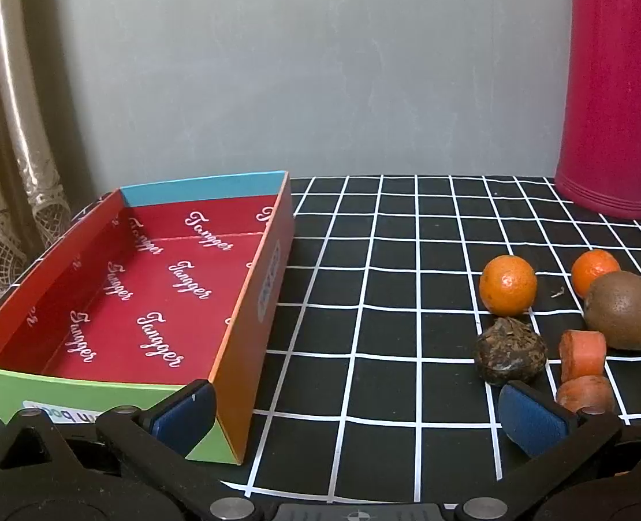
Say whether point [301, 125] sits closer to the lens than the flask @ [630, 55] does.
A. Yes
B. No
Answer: B
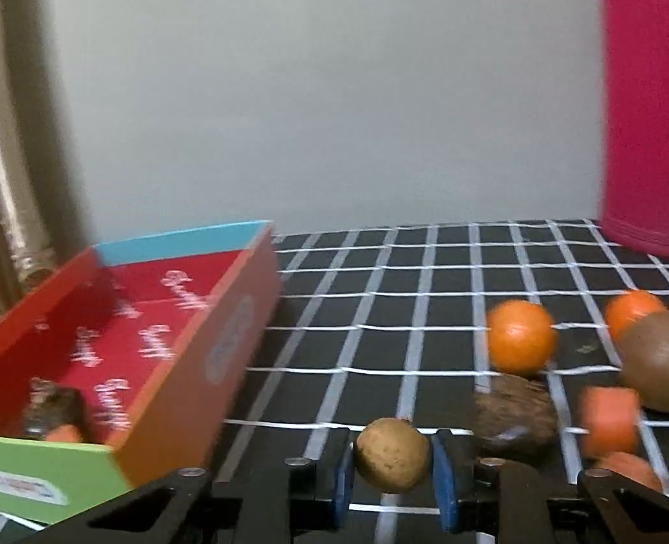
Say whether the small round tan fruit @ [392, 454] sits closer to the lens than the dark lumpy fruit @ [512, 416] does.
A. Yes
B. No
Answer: A
